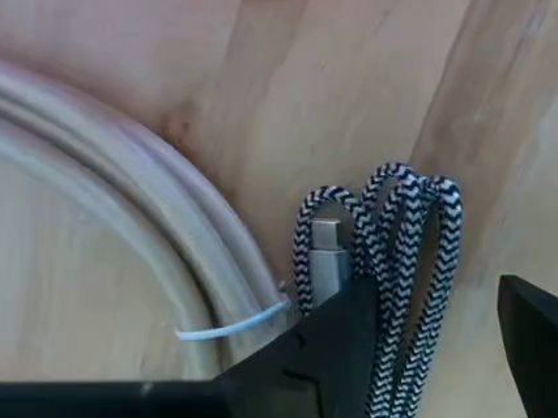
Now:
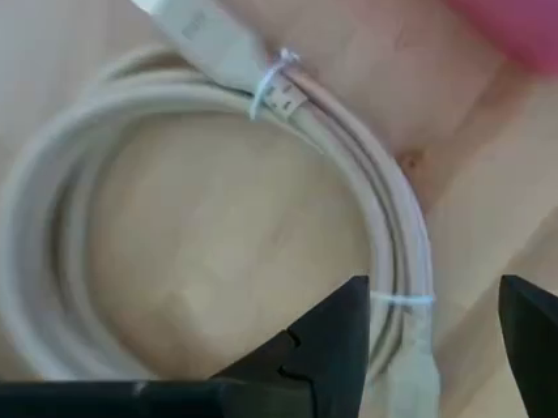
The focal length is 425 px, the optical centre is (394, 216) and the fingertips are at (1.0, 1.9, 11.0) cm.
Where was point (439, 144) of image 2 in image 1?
[216, 78]
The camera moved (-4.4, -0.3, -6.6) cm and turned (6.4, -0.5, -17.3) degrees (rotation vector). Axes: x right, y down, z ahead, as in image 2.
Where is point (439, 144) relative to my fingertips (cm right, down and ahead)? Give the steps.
Match in image 1: (216, 78)
Lens distortion: small
With the camera's turn undone = (216, 78) rotated by (-6.4, 0.5, 17.3) degrees = (267, 85)
Parallax in x = 267 - 439 = -172 px
Pixels from centre = 267 - 394 = -127 px
Depth = (focal length · move right - pixels from centre · move ahead) / parallax = (425 · (-4.4) - (-127) · (-6.6)) / (-172) = (-1870 - 838.2) / (-172) = -2708.2 / (-172) = 15.7 cm
Right of the camera = (x - centre x) · depth / focal length = (439 - 394) · 15.7 / 425 = 1.7 cm
Down from the camera = (y - centre y) · depth / focal length = (144 - 216) · 15.7 / 425 = -2.7 cm
From the fingertips = (right, down, depth) - fingertips = (1.7, -2.7, 15.7) - (1.0, 1.9, 11.0) = (0.7, -4.6, 4.7) cm
If I closed now, would that point be between the fingertips? no
